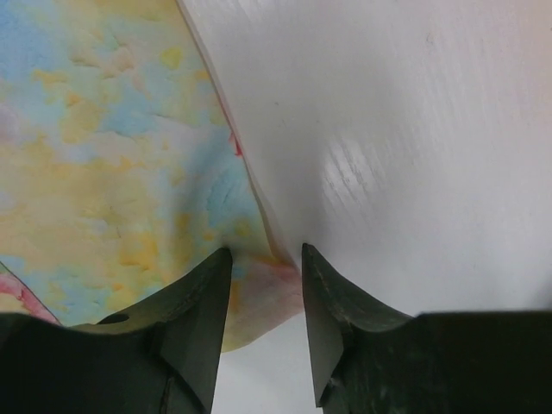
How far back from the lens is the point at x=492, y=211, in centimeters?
14.3 centimeters

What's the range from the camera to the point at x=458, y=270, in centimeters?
15.7 centimeters

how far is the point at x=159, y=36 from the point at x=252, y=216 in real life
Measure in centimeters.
7.3 centimeters

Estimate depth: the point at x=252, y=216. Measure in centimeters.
14.4 centimeters

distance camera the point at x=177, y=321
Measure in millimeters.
72 millimeters

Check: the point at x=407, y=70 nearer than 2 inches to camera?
no

